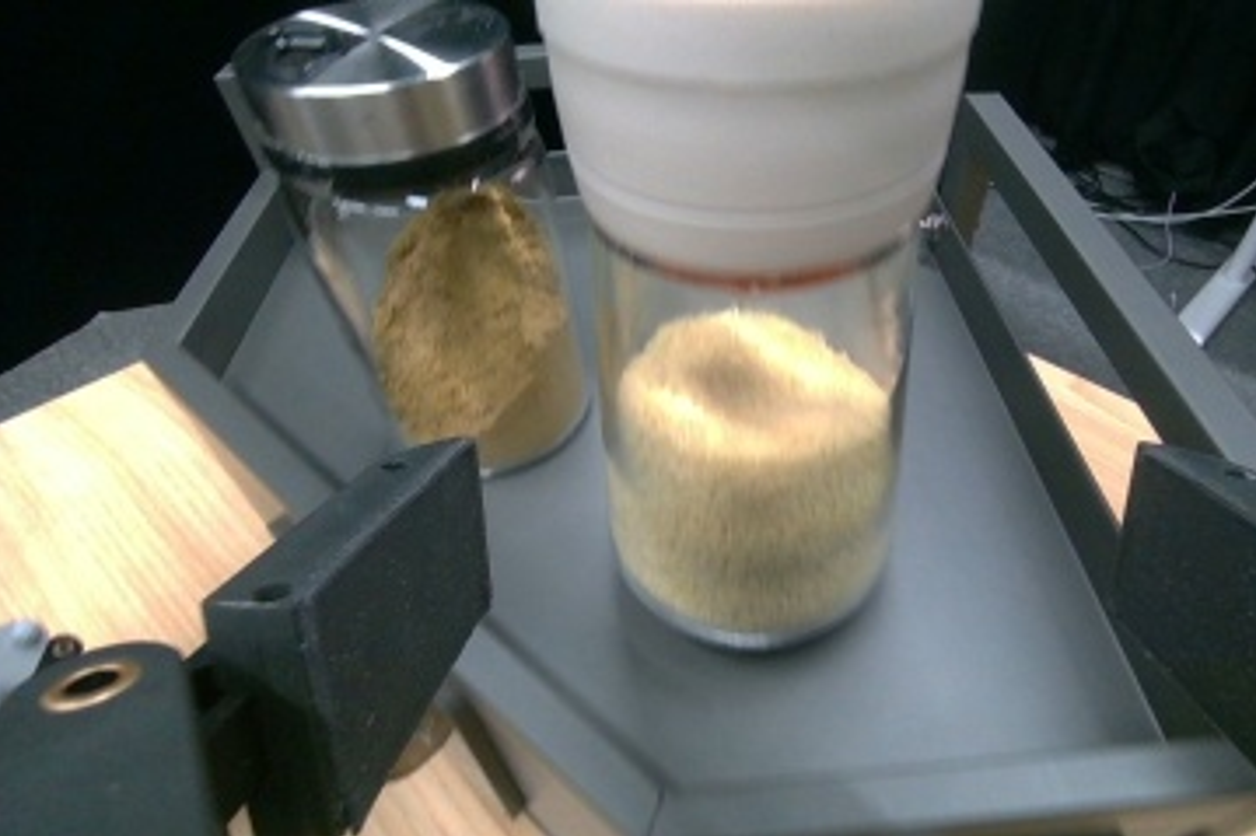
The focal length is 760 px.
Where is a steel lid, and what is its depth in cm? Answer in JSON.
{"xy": [376, 78], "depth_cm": 16.3}
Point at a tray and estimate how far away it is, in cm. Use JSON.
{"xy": [974, 715], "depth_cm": 18.5}
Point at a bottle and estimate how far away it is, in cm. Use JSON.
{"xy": [757, 113], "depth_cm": 10.2}
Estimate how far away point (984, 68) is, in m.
1.961
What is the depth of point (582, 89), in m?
0.109
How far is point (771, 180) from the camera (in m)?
0.109
